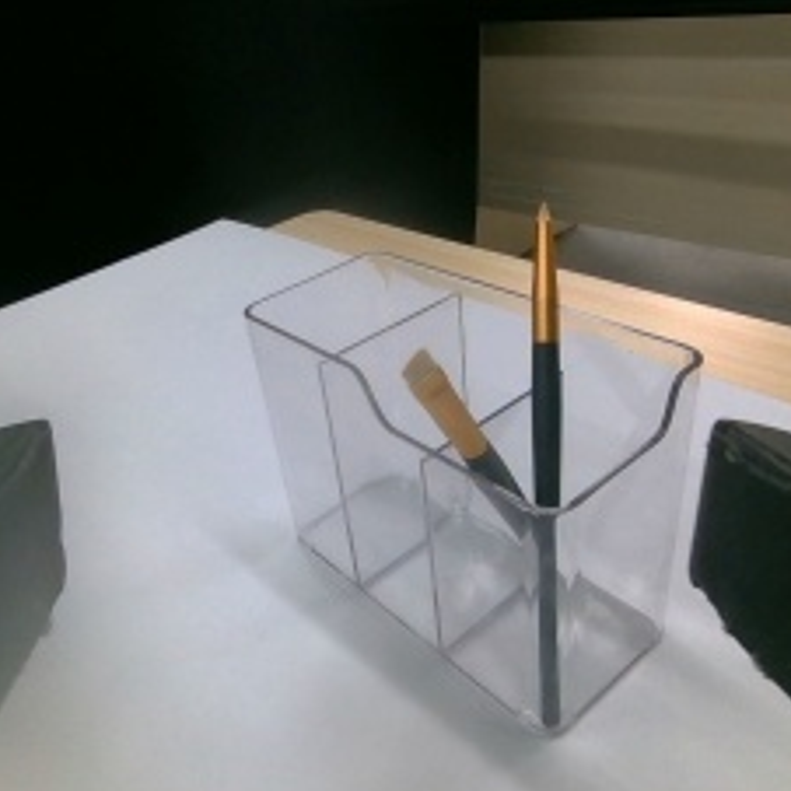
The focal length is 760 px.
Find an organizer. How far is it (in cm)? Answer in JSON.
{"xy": [526, 586], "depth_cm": 18.7}
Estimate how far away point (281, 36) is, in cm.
101.0
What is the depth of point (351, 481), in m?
0.24
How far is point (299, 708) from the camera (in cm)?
23.7
